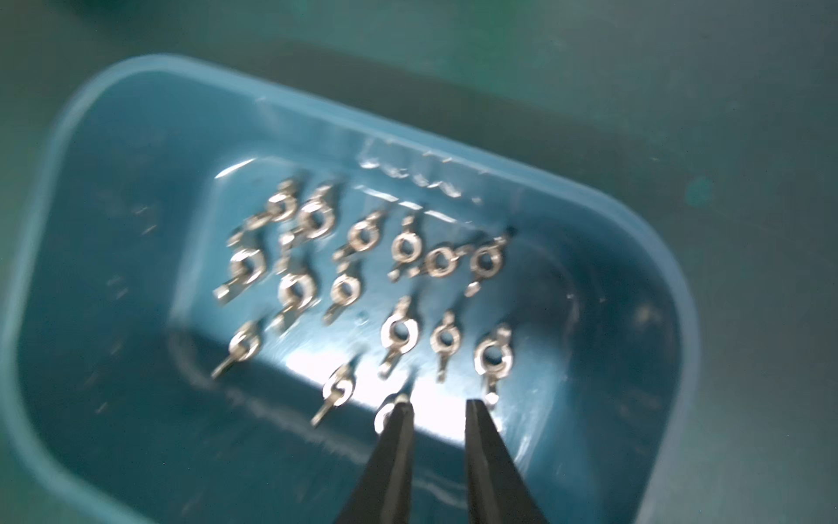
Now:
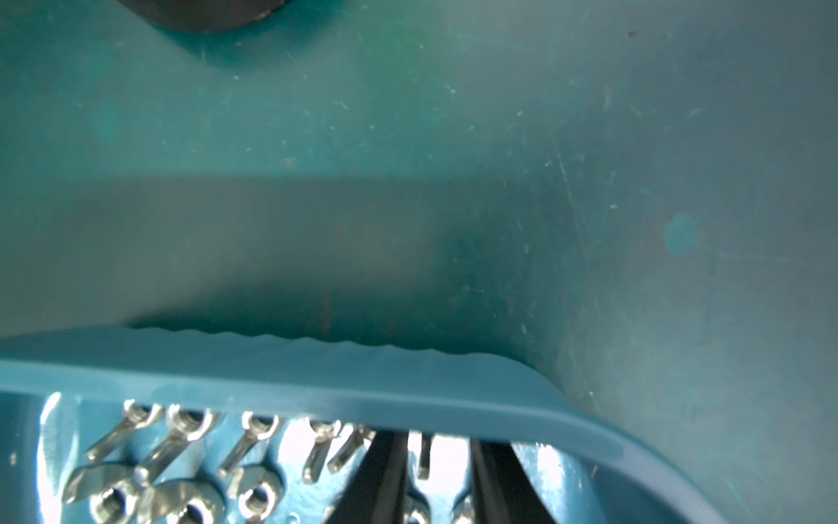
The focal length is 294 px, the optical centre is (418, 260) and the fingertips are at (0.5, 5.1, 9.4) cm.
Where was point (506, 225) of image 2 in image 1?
[570, 153]
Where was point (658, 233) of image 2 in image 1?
[682, 186]
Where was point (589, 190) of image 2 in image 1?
[638, 143]
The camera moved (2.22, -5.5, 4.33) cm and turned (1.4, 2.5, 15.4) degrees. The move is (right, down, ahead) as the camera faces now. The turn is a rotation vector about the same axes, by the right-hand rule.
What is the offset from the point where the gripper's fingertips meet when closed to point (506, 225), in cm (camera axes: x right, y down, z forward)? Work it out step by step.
Match in image 1: (570, 153)
Lens distortion: small
Without the rotation = (570, 153) rotated by (-1.4, -2.5, -15.4) degrees = (521, 129)
Disparity in y = 129 - 225 = -96 px
Pixels from centre = 129 - 260 = -131 px
Depth = (focal length * move down - pixels from centre * move ahead) / disparity = (294 * (-5.5) - (-131) * 4.33) / (-96) = (-1617 - (-567.23)) / (-96) = -1049.77 / (-96) = 10.9 cm
Right of the camera = (x - centre x) * depth / focal length = (506 - 418) * 10.9 / 294 = 3.3 cm
Down from the camera = (y - centre y) * depth / focal length = (225 - 260) * 10.9 / 294 = -1.3 cm
Offset = (right, down, depth) - fingertips = (3.3, -1.3, 10.9) - (0.5, 5.1, 9.4) = (2.8, -6.4, 1.5) cm
Between the fingers? no
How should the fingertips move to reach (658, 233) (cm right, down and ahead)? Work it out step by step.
Match in image 1: (682, 186)
Lens distortion: small
Without the rotation = (682, 186) rotated by (-1.4, -2.5, -15.4) degrees = (631, 133)
Disparity in y = 133 - 233 = -100 px
Pixels from centre = 133 - 260 = -127 px
Depth = (focal length * move down - pixels from centre * move ahead) / disparity = (294 * (-5.5) - (-127) * 4.33) / (-100) = (-1617 - (-549.91)) / (-100) = -1067.09 / (-100) = 10.7 cm
Right of the camera = (x - centre x) * depth / focal length = (658 - 418) * 10.7 / 294 = 8.7 cm
Down from the camera = (y - centre y) * depth / focal length = (233 - 260) * 10.7 / 294 = -1.0 cm
Offset = (right, down, depth) - fingertips = (8.7, -1.0, 10.7) - (0.5, 5.1, 9.4) = (8.2, -6.1, 1.3) cm
Between the fingers? no
